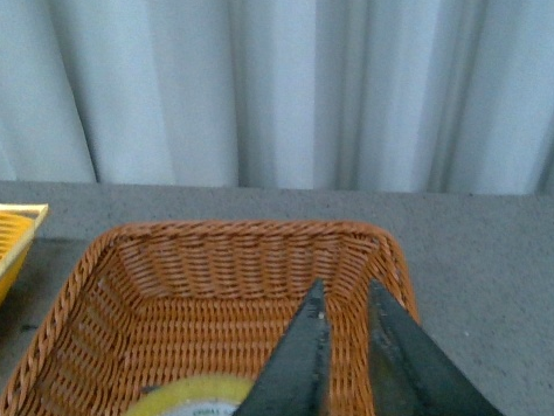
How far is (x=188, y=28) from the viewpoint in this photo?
45.0 centimetres

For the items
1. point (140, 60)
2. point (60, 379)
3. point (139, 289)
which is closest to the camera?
point (60, 379)

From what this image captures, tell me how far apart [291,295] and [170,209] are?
0.202m

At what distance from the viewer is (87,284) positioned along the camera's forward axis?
1.140ft

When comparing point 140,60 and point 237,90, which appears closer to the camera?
point 140,60

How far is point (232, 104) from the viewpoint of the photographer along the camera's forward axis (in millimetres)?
514

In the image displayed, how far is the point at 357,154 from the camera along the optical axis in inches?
22.20

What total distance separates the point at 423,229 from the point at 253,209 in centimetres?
18.7

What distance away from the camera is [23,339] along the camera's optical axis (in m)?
0.383

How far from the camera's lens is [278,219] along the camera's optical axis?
0.509 m

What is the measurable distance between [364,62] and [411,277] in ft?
0.778

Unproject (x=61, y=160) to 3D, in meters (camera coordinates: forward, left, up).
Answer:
(0.558, 0.255, 0.056)

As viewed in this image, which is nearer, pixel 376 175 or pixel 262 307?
pixel 262 307

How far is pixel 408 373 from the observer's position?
0.071 meters

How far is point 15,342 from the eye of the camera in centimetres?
38.2

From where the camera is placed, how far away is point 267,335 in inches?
14.17

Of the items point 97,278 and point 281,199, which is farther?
point 281,199

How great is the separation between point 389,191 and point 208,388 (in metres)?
0.362

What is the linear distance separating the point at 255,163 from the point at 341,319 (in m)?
0.255

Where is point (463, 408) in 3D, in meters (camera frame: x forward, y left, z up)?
(0.064, -0.026, -0.028)

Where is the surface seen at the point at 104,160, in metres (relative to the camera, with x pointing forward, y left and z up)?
(0.570, 0.208, 0.058)

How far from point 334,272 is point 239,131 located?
0.231m

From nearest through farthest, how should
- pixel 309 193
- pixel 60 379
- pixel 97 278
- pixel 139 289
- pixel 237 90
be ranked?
pixel 60 379
pixel 97 278
pixel 139 289
pixel 237 90
pixel 309 193
